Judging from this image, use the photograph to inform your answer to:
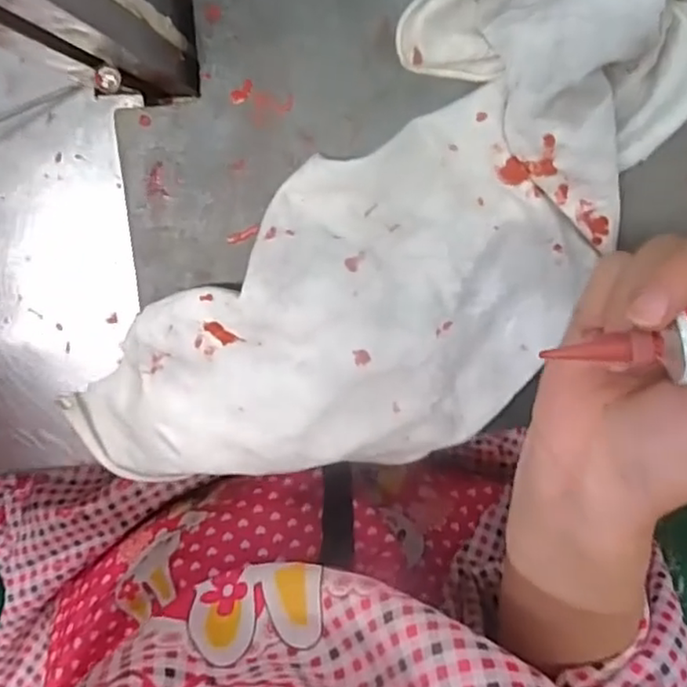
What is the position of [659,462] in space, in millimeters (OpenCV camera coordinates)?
(96, 35, 192)

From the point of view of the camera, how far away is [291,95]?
280mm

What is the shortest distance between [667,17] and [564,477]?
203 millimetres

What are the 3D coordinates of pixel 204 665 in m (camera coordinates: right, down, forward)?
(-0.052, 0.121, 0.267)

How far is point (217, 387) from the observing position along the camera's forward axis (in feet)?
0.995

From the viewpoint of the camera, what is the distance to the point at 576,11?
23.0cm

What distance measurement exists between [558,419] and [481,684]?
0.296ft

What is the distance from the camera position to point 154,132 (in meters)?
0.285

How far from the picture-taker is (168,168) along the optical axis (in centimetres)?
28.9

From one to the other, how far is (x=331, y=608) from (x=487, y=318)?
0.461 feet

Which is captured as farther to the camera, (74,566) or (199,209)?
(74,566)

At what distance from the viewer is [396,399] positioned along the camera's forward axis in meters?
0.301

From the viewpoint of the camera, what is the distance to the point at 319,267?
0.927 feet

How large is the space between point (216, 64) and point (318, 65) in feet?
0.151

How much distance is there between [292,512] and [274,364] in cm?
12.7

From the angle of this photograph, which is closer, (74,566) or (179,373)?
(179,373)

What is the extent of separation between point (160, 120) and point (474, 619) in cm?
29.6

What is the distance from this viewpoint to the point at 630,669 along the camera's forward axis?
0.280 meters

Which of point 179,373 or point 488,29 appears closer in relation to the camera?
point 488,29

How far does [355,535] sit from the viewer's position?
1.254ft

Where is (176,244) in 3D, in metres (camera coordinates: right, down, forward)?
(-0.077, -0.049, 0.298)
